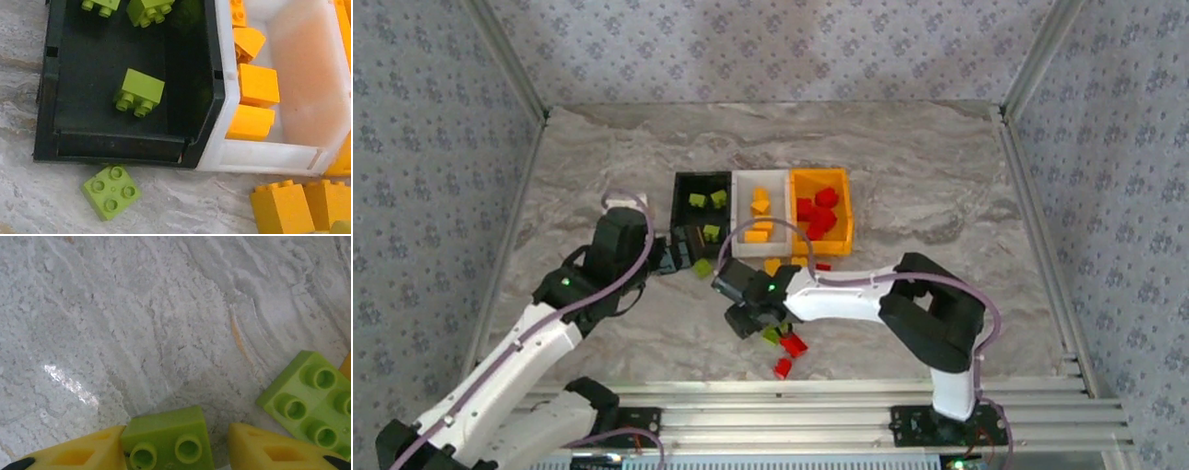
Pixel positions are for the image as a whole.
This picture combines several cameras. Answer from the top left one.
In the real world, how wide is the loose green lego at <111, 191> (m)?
0.034

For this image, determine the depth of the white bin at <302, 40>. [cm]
33.8

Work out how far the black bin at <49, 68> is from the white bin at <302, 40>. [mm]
245

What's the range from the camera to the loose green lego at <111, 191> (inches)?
10.2

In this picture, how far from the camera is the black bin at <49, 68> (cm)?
21.1

